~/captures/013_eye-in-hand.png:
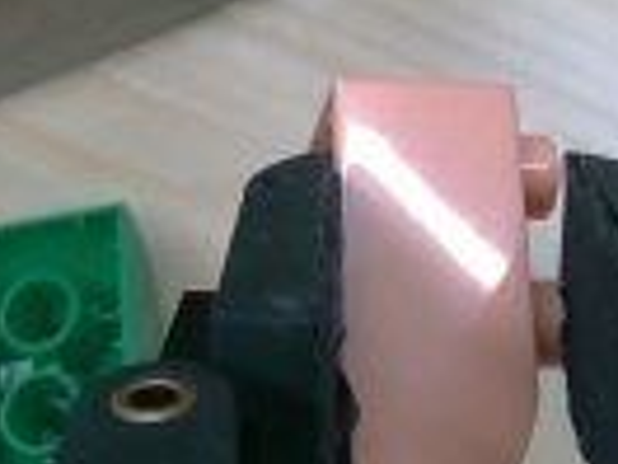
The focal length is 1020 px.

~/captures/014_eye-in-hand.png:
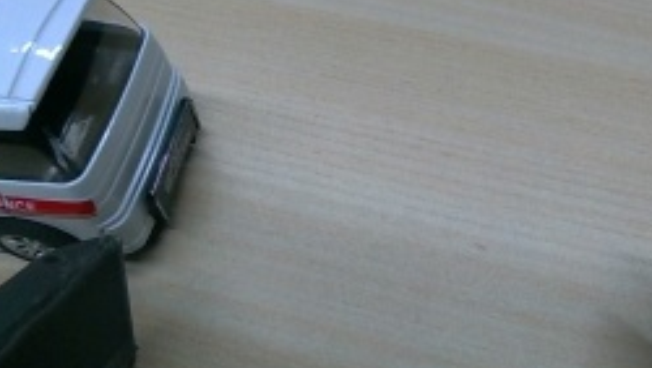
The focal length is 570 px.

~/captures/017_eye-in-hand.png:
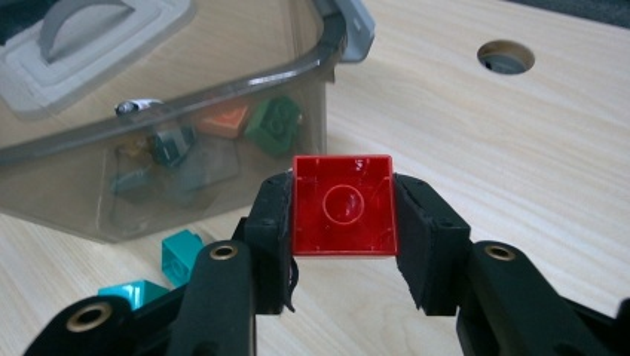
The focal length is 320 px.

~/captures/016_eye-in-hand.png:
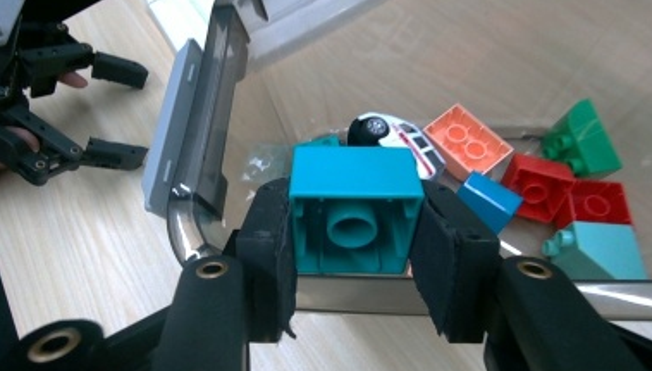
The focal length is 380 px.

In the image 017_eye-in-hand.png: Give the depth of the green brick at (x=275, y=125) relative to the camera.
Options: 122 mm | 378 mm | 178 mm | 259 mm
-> 178 mm
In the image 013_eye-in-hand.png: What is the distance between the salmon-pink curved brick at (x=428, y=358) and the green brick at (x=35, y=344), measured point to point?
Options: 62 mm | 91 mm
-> 91 mm
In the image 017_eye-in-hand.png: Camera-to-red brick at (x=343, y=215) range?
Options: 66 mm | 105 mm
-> 105 mm
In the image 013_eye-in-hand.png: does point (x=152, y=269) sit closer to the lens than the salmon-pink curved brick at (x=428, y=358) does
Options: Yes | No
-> No
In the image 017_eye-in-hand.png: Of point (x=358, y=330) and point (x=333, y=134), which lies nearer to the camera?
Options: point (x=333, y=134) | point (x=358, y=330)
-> point (x=358, y=330)
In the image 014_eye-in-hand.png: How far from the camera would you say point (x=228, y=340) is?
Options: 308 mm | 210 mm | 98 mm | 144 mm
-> 98 mm
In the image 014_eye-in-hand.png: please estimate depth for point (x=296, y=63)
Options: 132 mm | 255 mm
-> 132 mm
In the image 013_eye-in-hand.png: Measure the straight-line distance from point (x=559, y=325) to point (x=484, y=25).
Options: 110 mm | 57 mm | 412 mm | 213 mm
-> 110 mm
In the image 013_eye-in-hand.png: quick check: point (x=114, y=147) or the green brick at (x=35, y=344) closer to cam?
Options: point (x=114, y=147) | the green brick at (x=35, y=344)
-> the green brick at (x=35, y=344)
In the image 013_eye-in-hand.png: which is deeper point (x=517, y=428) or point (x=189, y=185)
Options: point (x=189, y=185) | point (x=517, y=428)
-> point (x=189, y=185)
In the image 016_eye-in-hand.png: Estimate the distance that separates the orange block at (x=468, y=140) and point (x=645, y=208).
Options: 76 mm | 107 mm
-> 107 mm
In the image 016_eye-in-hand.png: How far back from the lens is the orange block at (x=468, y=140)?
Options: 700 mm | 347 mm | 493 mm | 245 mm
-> 245 mm
